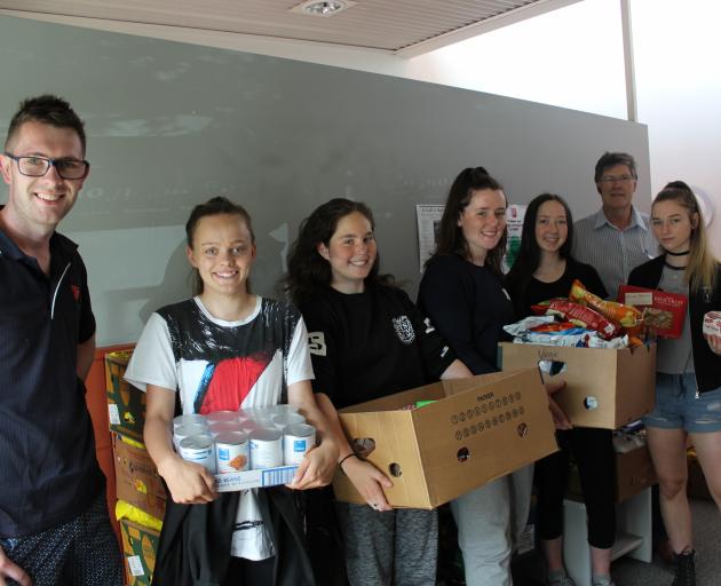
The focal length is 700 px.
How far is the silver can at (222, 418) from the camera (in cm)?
164.1
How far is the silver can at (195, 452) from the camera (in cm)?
145.5
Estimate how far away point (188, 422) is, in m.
1.596
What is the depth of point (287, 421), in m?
1.613
